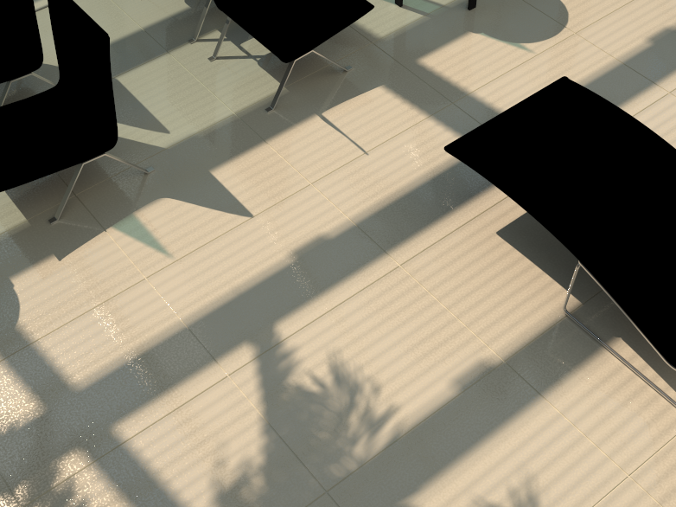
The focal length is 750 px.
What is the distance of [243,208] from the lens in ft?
14.9

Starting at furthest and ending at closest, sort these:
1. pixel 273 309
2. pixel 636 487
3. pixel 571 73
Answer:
pixel 571 73 > pixel 273 309 > pixel 636 487

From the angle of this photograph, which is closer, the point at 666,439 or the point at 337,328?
the point at 666,439

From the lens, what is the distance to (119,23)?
581 cm

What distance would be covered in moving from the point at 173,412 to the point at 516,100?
298cm

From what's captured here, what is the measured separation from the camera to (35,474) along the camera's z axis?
136 inches

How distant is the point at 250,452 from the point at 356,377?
651mm

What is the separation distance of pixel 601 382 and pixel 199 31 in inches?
144

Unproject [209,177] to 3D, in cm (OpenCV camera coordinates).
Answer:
(-77, -44, 473)

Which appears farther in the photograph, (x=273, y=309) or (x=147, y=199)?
(x=147, y=199)

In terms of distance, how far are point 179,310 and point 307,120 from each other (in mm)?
1618

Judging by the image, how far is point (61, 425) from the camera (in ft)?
11.9

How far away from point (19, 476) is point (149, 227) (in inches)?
63.5

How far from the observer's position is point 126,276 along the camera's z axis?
13.9 ft

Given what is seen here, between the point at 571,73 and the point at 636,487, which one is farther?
the point at 571,73

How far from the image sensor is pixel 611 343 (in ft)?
12.5

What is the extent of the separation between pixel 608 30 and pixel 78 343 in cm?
409

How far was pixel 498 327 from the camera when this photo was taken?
12.8 ft

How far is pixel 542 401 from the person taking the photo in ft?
11.8

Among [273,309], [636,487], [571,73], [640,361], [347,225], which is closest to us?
[636,487]

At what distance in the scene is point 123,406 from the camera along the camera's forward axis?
3.69 meters

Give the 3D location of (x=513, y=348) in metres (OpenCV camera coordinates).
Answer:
(0.90, 0.48, 3.81)

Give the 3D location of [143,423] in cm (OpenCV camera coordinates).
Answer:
(-95, 82, 362)
